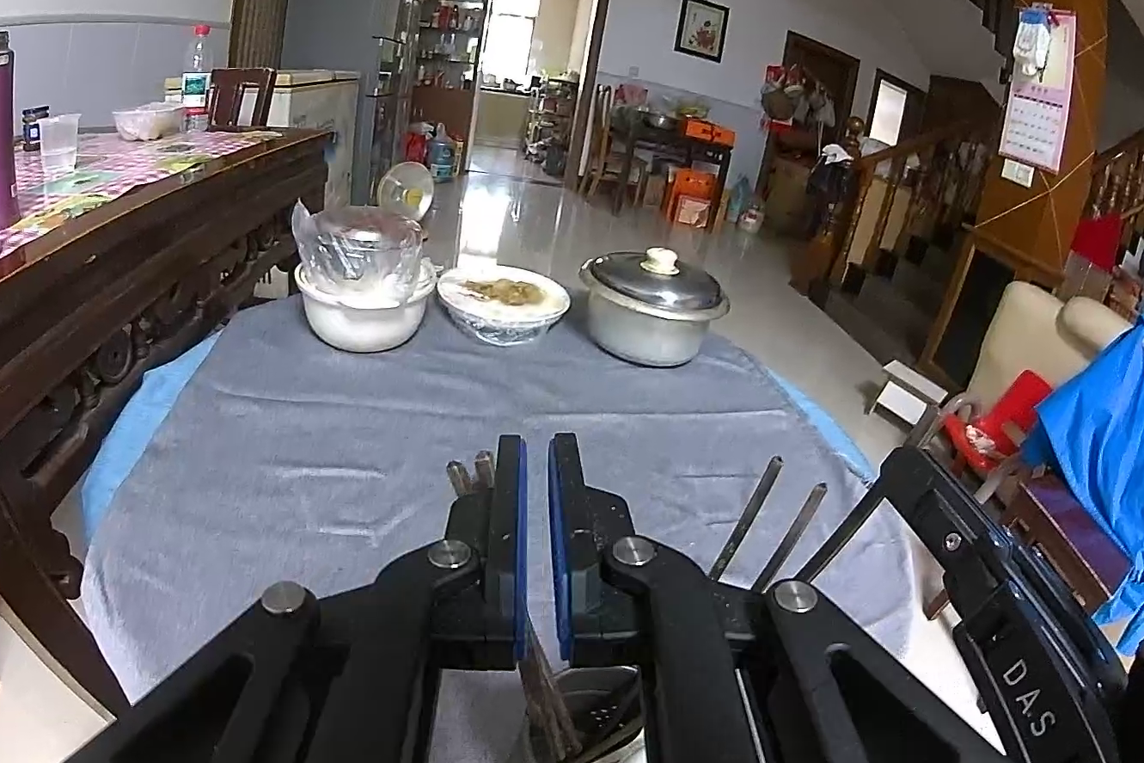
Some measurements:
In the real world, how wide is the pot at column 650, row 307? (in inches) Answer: Best guess: 8 inches.
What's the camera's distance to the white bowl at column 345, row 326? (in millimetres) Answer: 610 millimetres, roughly.
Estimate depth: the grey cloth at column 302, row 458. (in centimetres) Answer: I'd say 45 centimetres.
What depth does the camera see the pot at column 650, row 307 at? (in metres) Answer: Its depth is about 0.67 metres.
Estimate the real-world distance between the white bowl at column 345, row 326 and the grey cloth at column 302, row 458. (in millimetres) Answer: About 199 millimetres apart.
